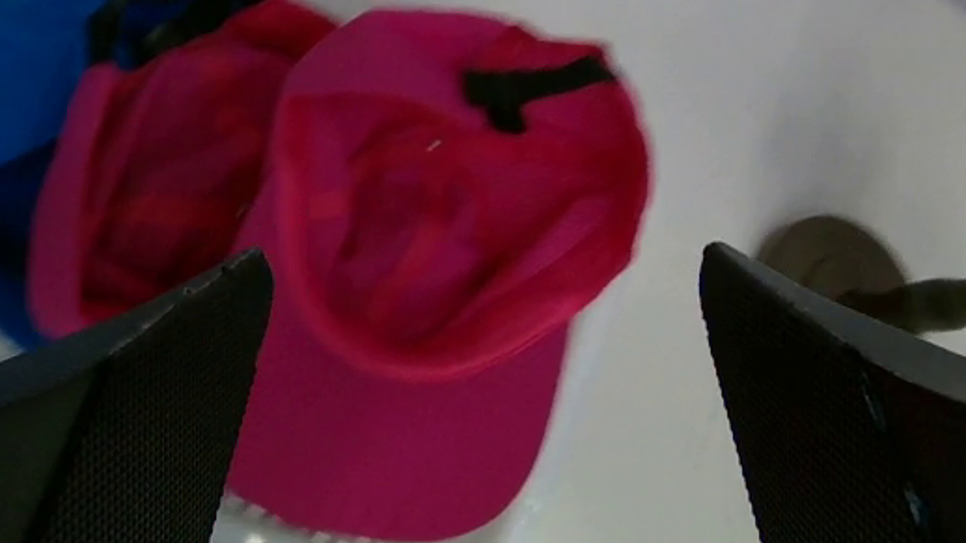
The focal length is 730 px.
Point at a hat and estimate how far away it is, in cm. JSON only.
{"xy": [441, 187], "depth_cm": 38.7}
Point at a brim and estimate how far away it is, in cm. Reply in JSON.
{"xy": [345, 448], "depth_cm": 33.9}
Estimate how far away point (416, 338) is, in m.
0.369
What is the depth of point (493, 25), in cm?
36.0
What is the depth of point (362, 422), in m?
0.348
